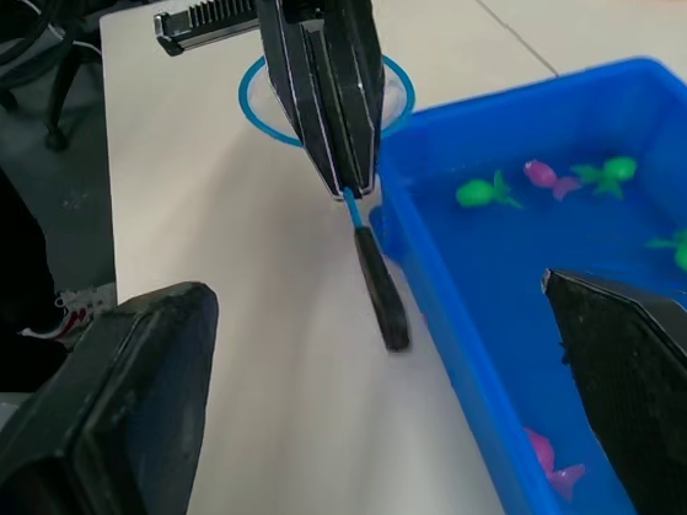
Distance of point [197, 149] from camera < 700 mm?
(A) No
(B) Yes
B

Find the real distance, not the image one, between point [186, 371] and point [197, 149].
(A) 688 mm
(B) 346 mm
(C) 488 mm
(D) 971 mm
B

How far into the scene is point [186, 371], counting from the camera?
(A) 75 mm
(B) 162 mm
A

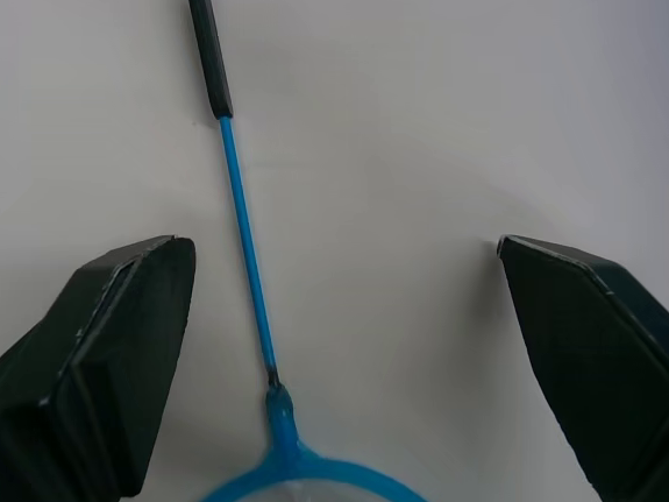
Distance of point [297, 350] from camera < 200 mm?
(A) Yes
(B) No
A

Find the real distance, not the image one, between point [297, 350] and point [411, 348].
(A) 25 mm
(B) 45 mm
A

How far into the scene is point [411, 348], counting from the camera?
(A) 24 mm
(B) 49 mm
(C) 103 mm
C

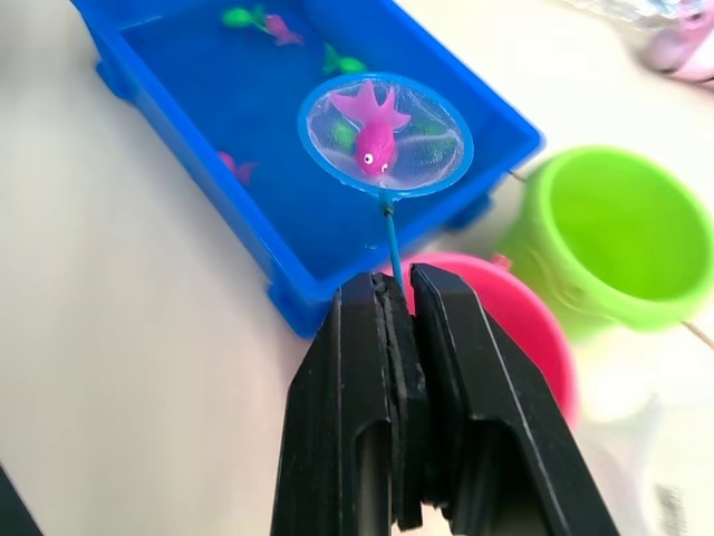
Distance of the pink fish at [375, 133] from camera < 110 mm?
(A) Yes
(B) No
B

Find the real distance, not the image one, between point [282, 21] and the pink fish at [375, 133].
(A) 244 mm
(B) 360 mm
(C) 112 mm
(D) 166 mm
A

How far into the scene is point [249, 346], counting from the camera?
(A) 166 mm
(B) 264 mm
B

